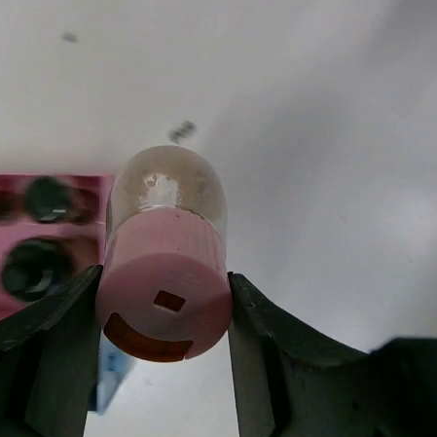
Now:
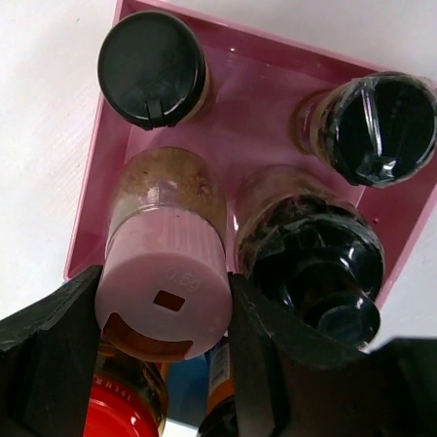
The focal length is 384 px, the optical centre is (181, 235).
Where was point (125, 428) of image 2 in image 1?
out of view
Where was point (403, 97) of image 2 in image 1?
[41, 184]
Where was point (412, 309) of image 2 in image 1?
hidden
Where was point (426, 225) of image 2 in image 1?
hidden
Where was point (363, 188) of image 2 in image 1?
hidden
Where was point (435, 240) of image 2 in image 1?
hidden
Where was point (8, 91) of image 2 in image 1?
out of view
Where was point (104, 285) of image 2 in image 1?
on the gripper
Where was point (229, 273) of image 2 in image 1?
on the gripper
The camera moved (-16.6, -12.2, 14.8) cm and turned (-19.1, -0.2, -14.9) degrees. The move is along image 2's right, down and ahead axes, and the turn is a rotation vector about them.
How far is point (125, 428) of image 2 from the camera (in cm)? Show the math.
Match in image 1: out of view, so can't triangulate
Depth by eye ≈ 15.6 cm
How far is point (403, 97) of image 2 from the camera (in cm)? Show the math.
Match in image 1: (41, 184)
Lens distortion: small
Corrected for the turn = (41, 184) rotated by (19.1, 0.2, 14.9) degrees = (63, 3)
Shift in x = 63 − 403 = -340 px
Pixels from centre = 63 − 181 = -118 px
Depth = (focal length × move right − pixels from centre × move ahead) ÷ shift = (384 × (-16.6) − (-118) × 14.8) ÷ (-340) = (-6374.4 − (-1746.4)) ÷ (-340) = -4628 ÷ (-340) = 13.6 cm
